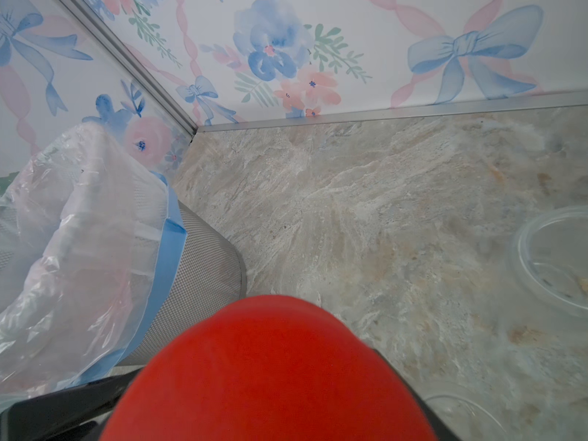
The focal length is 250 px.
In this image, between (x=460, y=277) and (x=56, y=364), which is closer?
(x=56, y=364)

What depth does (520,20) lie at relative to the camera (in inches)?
12.84

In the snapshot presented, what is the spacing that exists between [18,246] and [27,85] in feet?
1.20

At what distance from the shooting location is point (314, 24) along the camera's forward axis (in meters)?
0.41

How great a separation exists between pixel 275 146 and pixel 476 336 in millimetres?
459

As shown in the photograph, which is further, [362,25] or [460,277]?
[362,25]

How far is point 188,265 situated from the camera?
0.30m

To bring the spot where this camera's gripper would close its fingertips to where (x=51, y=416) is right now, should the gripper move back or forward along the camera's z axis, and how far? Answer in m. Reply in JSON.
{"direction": "forward", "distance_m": 0.025}

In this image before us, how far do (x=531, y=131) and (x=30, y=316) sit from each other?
0.57 meters

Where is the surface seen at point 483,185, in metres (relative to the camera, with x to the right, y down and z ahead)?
(0.251, -0.044, 0.349)

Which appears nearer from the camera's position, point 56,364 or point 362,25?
point 56,364

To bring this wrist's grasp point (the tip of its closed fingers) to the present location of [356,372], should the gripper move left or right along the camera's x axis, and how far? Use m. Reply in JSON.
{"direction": "right", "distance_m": 0.021}

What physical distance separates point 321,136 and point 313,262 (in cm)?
25.1

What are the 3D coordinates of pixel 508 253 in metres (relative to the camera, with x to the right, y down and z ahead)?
(0.248, 0.036, 0.306)

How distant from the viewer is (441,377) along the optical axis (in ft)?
0.92

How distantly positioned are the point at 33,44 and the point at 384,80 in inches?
27.10

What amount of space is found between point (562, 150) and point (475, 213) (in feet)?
0.39

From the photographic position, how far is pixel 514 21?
32.9 centimetres

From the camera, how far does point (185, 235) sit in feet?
0.90

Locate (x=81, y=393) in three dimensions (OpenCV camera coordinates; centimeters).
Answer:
(-11.8, 9.0, 12.8)

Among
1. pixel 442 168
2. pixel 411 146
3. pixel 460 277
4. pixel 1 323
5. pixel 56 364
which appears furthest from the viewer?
pixel 411 146

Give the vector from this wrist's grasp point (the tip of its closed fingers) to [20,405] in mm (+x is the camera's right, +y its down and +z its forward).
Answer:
(-137, 41, 24)

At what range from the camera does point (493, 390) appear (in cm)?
26.2

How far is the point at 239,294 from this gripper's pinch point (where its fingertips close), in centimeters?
33.1

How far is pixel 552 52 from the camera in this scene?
0.34 meters

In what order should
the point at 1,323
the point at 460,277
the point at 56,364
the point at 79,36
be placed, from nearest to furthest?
the point at 1,323, the point at 56,364, the point at 460,277, the point at 79,36

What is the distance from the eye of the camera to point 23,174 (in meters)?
0.31
